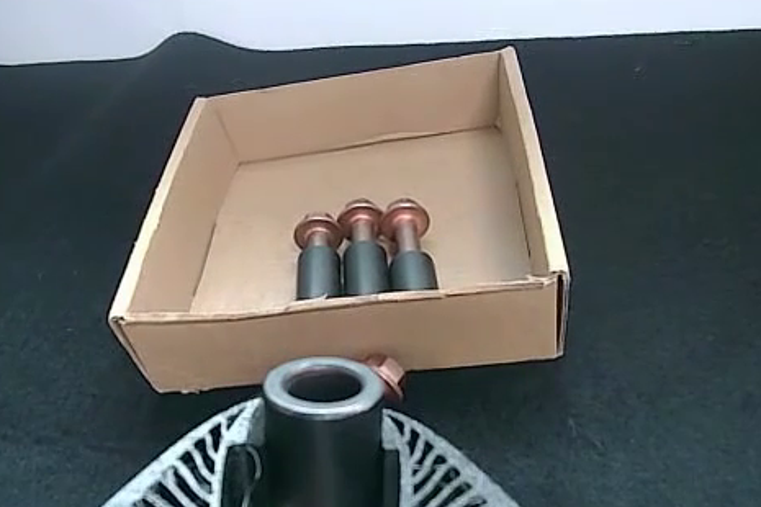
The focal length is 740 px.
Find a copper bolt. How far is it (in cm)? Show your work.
Location: (405, 221)
Opposite edges: (396, 244), (414, 200)
Apparent size = sqrt((414 - 396)**2 + (244 - 200)**2) = 48 px
Real size ~ 1.9 cm
Distance from the camera = focal length * real size / apparent size = 740 * 1.9 / 48 = 29.3 cm
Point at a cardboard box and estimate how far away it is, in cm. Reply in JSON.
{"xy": [441, 134], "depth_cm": 36.4}
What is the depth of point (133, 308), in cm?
26.0
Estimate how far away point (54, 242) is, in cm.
37.8
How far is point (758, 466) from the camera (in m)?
0.217
